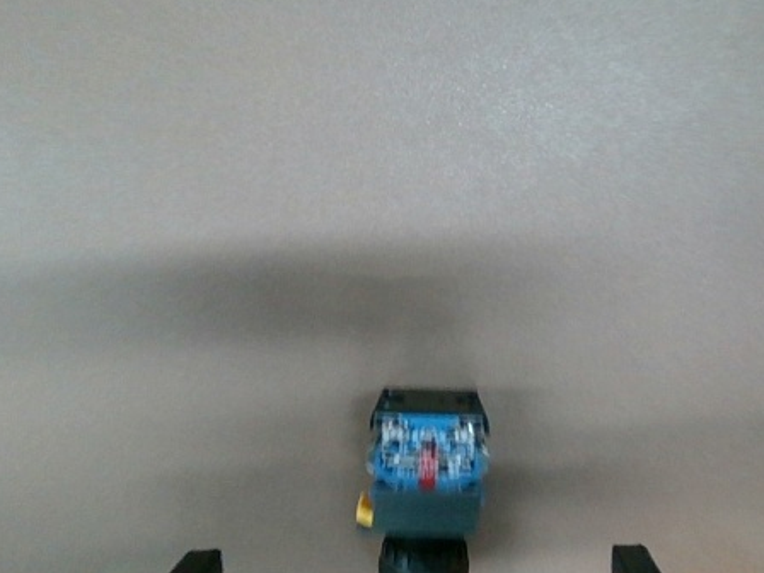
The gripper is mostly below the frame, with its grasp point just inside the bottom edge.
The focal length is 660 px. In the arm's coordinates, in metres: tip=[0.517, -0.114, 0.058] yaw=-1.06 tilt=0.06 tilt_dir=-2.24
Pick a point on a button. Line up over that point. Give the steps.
Button: at (425, 493)
Spot straight below the gripper: (421, 494)
Offset right in the picture ≈ 0.001 m
Offset up in the picture ≈ 0.000 m
Picture right, in the arm's axes = (cos(yaw), sin(yaw)) = (cos(-1.06), sin(-1.06)) = (0.489, -0.872)
Picture up, in the arm's axes = (-sin(yaw), cos(yaw)) = (0.872, 0.489)
Move = offset right × picture right + offset up × picture up = 0.001 × (0.489, -0.872) + 0.000 × (0.872, 0.489) = (0.000, -0.001) m
Goal = tip + move = (0.517, -0.114) + (0.000, -0.001) = (0.517, -0.115) m
Length of the move = √(0.000² + (-0.001)²) = 0.001 m
Lined up before the move (within 0.02 m)? 0.001 < 0.02, so yes
